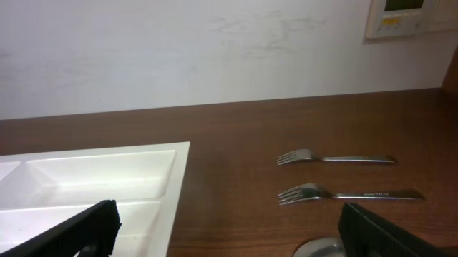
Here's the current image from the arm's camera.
Query: If you number the objects in this photo along a horizontal line so that the utensil handle at (381, 159) gets a larger number than the thin metal utensil at (303, 154), do you start counting from the left or right?
Result: Left.
Query: If a tape measure were stretched from the thin metal utensil at (303, 154) to the utensil handle at (381, 159), which way would it unroll in the image, right or left?
Result: Right.
